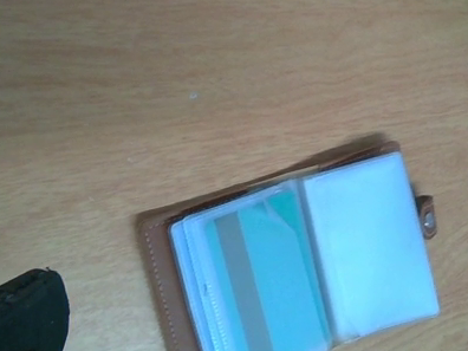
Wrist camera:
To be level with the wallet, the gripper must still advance 0.106 meters.
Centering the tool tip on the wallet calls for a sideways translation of 0.009 meters left.
